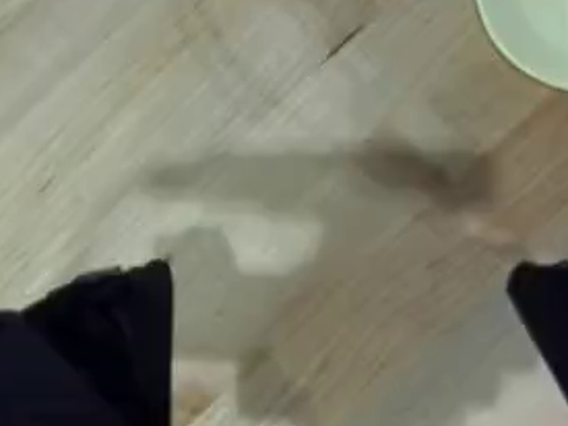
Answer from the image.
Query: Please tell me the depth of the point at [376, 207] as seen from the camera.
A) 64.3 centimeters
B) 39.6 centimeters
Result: B)
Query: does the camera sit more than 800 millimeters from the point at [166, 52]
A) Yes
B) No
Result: B)
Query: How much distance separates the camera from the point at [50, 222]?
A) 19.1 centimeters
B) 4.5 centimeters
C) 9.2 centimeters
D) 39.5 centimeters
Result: D)
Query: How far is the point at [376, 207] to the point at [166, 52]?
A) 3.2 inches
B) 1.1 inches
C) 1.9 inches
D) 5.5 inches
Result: D)
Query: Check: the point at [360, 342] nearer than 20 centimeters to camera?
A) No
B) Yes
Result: A)
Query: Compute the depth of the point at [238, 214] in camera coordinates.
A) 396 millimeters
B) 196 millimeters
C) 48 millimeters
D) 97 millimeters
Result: A)
